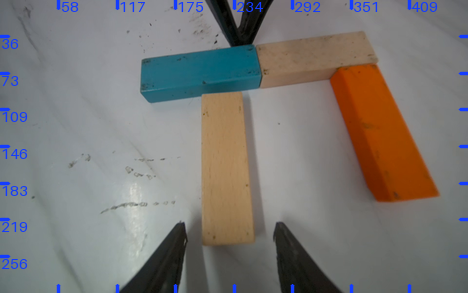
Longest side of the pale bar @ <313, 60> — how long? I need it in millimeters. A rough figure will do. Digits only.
89
